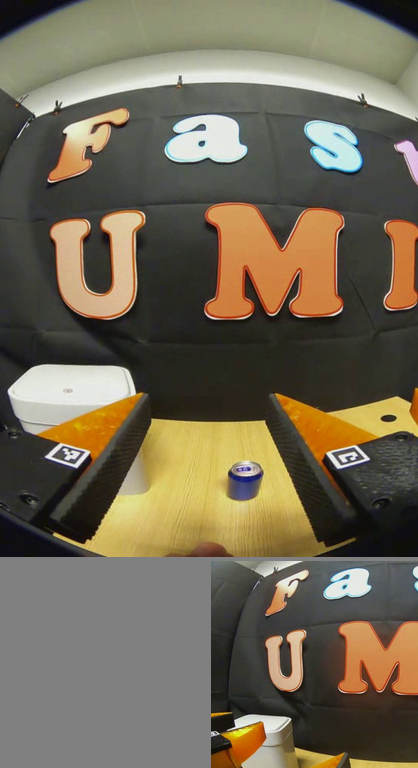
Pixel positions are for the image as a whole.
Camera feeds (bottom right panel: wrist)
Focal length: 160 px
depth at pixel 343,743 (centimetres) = 66.5
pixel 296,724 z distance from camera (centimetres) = 78.0
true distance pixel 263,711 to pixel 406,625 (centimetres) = 91.4
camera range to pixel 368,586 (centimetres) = 64.7
